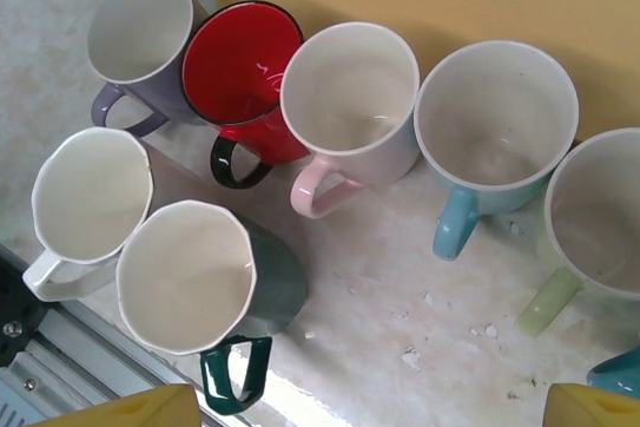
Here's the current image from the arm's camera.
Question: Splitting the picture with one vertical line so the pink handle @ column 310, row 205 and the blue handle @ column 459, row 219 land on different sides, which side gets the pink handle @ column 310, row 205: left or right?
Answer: Left

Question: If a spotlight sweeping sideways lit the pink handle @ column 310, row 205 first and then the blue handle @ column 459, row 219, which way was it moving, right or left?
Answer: Right

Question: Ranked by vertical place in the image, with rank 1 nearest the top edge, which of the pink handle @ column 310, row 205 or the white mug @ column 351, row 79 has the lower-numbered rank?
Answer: The white mug

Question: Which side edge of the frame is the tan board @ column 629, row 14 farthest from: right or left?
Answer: Left

